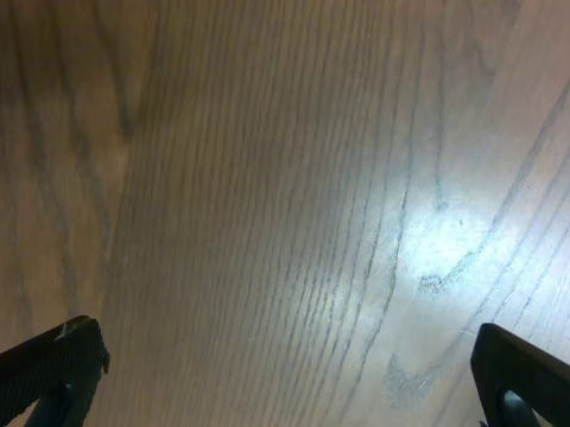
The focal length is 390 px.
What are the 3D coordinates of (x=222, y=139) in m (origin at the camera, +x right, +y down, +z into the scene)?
(-0.032, -0.038, 0.199)

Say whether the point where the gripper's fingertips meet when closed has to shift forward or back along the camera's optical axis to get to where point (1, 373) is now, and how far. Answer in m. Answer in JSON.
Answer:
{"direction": "back", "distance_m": 0.030}

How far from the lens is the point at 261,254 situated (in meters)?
0.218

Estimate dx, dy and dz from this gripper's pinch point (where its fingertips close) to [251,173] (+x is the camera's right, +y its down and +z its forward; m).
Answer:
(-0.017, -0.056, 0.111)

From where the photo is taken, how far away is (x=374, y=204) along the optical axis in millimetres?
220

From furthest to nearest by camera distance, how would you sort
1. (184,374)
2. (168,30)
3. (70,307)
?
(184,374)
(70,307)
(168,30)

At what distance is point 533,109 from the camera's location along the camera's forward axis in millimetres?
220

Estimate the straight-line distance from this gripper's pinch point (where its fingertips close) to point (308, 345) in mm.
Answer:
152

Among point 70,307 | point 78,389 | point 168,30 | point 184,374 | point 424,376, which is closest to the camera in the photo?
point 78,389

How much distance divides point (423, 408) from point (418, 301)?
0.273 ft

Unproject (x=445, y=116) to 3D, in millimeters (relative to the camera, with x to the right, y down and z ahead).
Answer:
(89, -54, 213)

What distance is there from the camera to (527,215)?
9.33 inches

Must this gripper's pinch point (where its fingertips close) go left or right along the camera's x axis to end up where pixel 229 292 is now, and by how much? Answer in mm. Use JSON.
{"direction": "left", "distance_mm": 31}

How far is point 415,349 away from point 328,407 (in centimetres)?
6.8

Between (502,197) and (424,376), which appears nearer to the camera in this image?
(502,197)

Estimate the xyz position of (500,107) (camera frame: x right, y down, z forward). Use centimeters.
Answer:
(12.2, -6.0, 21.7)

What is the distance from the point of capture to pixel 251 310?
0.227 meters

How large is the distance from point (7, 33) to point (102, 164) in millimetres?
70

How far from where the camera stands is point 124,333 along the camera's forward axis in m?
0.219

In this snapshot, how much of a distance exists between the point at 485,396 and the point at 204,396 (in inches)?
7.47

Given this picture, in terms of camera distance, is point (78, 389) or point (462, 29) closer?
point (78, 389)

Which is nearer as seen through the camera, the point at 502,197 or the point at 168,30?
the point at 168,30

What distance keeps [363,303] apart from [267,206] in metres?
0.086

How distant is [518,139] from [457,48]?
0.065 metres

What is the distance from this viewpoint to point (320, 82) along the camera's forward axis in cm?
19.9

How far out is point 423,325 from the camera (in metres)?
0.247

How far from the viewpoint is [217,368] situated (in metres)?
0.233
